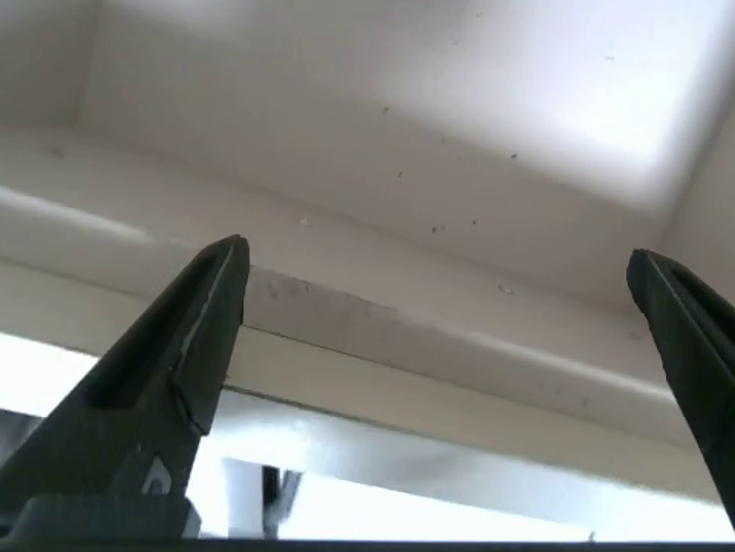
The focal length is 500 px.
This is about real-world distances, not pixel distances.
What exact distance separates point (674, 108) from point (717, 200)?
5.6 centimetres

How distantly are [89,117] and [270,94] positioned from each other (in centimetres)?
9.1

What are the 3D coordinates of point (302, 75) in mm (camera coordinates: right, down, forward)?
(-33, -102, 258)

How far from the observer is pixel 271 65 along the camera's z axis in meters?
0.256

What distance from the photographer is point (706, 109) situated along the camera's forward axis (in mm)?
263

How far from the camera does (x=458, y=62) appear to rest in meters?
0.257

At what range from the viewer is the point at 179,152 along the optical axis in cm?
26.7

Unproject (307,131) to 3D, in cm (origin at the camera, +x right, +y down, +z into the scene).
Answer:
(-3.1, -7.6, 26.7)

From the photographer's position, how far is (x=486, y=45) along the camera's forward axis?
254mm

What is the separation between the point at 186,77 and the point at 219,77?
1.6 cm

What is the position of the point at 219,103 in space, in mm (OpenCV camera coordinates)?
(-75, -88, 262)

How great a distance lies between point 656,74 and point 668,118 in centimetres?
2.6

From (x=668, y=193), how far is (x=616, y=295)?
2.61 inches

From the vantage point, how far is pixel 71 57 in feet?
0.794

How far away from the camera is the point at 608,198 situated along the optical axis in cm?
28.1

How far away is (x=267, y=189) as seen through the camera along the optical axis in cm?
27.5

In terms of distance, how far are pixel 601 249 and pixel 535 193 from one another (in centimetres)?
5.5

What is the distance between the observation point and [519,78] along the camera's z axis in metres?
0.259
